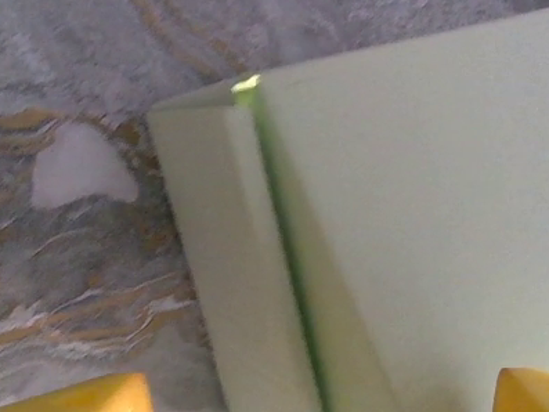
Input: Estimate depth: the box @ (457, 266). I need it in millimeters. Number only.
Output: 104
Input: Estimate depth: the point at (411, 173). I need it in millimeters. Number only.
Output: 103
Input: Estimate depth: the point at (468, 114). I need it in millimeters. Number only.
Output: 114
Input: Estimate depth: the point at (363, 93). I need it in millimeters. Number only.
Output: 101
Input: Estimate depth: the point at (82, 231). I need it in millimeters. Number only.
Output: 119
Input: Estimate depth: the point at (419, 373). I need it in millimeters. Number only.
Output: 94
